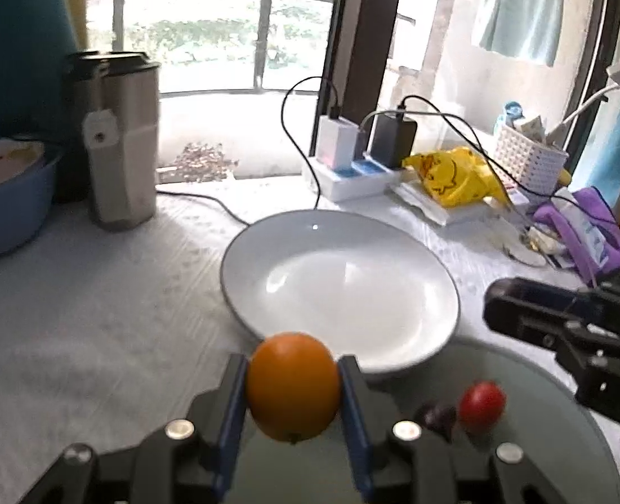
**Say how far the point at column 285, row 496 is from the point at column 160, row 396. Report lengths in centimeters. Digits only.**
9.3

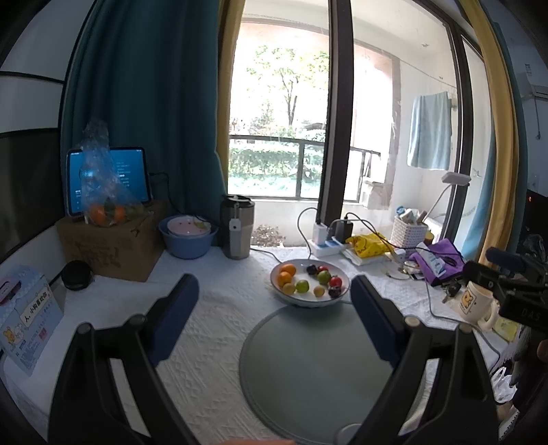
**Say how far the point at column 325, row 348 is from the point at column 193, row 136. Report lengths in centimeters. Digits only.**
52.8

